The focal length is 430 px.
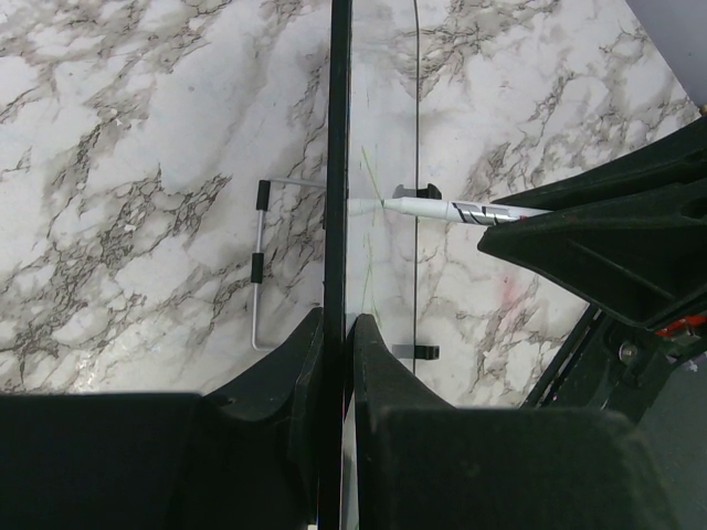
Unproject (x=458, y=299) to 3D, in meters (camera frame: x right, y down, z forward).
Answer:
(0.106, 0.031, 0.449)

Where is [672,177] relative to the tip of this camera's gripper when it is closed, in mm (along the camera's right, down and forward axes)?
(124, -53, 10)

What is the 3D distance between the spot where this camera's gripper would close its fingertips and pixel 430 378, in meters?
0.306

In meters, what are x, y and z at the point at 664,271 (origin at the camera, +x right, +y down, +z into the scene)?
(0.120, 0.000, 0.167)

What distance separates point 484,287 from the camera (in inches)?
18.13

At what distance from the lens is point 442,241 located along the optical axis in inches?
17.56

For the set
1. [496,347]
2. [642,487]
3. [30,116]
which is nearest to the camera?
[642,487]

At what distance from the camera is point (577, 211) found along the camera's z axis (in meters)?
0.171

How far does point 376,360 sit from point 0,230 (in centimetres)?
34.8

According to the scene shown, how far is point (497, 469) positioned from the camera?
31mm

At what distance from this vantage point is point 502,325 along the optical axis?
466 millimetres

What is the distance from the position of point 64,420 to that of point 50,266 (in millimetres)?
359

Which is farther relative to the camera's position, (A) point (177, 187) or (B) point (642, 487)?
(A) point (177, 187)

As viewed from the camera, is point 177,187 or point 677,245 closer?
point 677,245

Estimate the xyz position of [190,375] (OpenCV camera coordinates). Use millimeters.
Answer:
(-136, 87, 354)

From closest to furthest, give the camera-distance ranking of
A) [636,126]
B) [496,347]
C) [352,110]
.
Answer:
[352,110]
[496,347]
[636,126]

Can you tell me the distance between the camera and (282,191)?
1.282 ft

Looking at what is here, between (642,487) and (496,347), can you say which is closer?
(642,487)

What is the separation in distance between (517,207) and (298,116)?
27.0cm

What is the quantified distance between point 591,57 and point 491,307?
1.153 feet

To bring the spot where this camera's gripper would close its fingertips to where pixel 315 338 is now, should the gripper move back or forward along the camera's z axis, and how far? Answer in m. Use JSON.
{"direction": "back", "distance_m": 0.032}

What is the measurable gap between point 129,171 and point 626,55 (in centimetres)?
61.4

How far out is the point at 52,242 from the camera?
0.327 meters

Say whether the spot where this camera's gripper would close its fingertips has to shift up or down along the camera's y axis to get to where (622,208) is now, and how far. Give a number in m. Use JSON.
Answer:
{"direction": "up", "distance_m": 0.042}

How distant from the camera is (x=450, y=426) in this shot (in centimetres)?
3.3

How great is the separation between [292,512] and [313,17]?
1.446ft

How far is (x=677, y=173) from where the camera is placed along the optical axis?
6.23 inches
